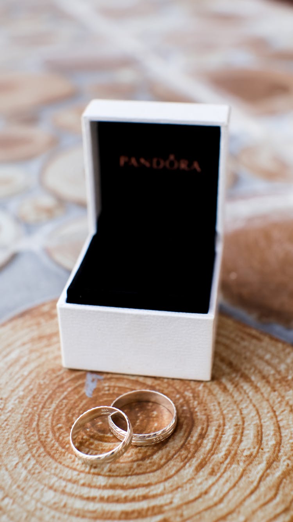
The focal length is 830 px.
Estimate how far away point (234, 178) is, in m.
0.385
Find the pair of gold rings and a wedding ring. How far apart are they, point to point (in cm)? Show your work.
Pair of gold rings: at (121, 433), depth ≈ 23.4 cm
Wedding ring: at (150, 399), depth ≈ 25.0 cm
Gap in the image plane ≈ 1.1 cm
Depth gap = 25.0 − 23.4 = 1.6 cm
Distance = √(gap in the image plane² + depth gap²) = √(1.1² + 1.6²) = 1.9 cm
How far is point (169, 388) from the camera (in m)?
0.254
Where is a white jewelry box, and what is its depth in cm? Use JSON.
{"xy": [149, 239], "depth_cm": 27.5}
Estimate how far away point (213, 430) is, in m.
0.240
